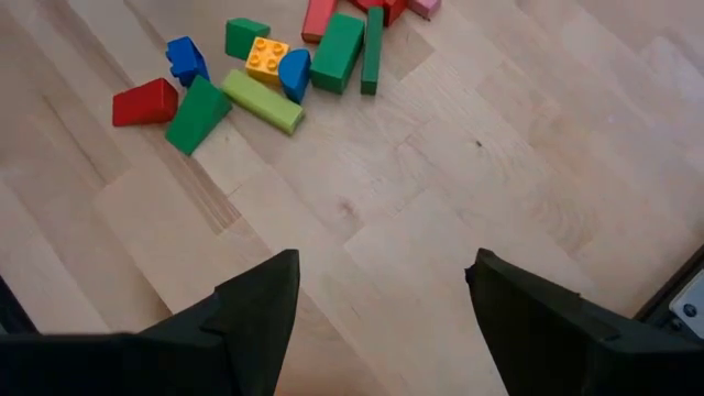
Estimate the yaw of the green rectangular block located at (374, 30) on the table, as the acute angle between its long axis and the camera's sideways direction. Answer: 83 deg.
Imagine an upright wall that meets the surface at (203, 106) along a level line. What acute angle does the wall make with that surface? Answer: 74 deg.
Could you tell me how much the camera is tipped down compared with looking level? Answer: 79 deg.
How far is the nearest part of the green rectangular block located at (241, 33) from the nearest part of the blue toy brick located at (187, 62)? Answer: 0.021 meters.
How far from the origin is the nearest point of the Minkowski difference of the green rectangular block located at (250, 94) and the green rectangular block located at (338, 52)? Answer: 0.024 meters.
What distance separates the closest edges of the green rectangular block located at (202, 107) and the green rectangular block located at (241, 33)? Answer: 0.039 meters.
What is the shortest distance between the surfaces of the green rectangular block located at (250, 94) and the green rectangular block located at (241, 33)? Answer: 0.020 meters.
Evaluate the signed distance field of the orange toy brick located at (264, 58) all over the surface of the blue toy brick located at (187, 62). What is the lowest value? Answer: 0.040 meters.
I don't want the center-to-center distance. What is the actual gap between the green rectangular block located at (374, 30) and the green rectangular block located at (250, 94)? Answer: 0.056 meters.
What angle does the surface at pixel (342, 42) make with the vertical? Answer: 89 deg.
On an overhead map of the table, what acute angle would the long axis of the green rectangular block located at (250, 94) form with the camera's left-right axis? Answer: 32 deg.
